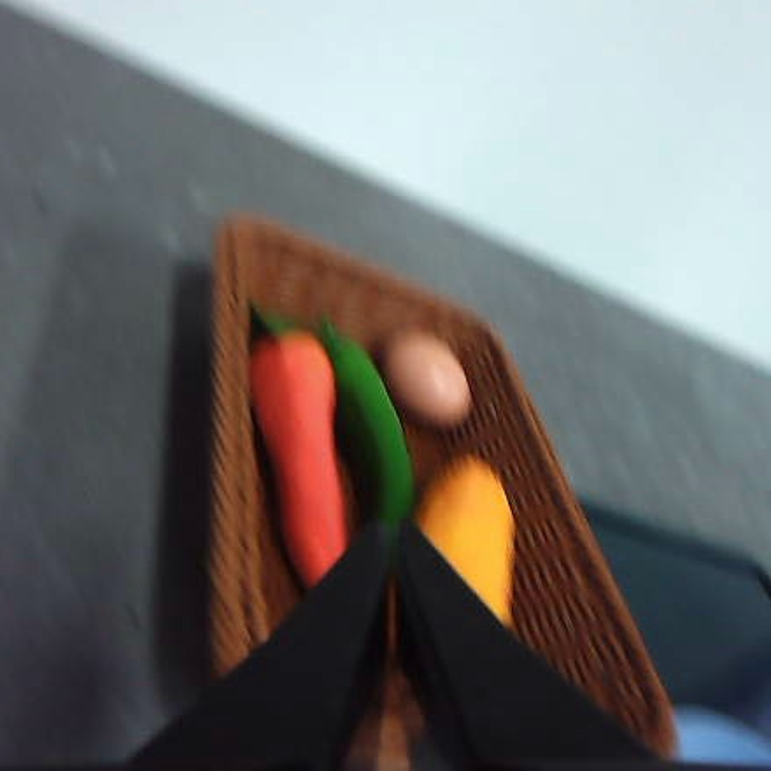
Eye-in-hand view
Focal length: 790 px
From the camera's view, to catch the red pepper @ (x=300, y=458) before it topples sideways into the corn @ (x=466, y=531), put the support on its right or left side? -> right
To push the red pepper @ (x=300, y=458) toward the corn @ (x=466, y=531), which side of the red pepper @ (x=300, y=458) does my hand go on, left or right, from the camera's view? -> left
